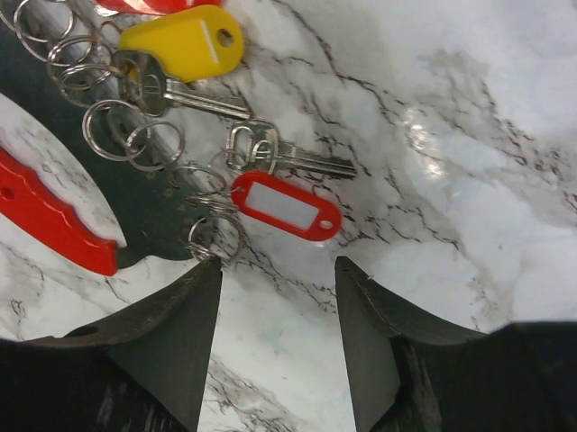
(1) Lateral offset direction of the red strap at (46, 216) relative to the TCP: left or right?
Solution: left
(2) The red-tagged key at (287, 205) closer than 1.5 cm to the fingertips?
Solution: no
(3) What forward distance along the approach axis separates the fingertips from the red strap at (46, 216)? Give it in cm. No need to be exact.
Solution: 3
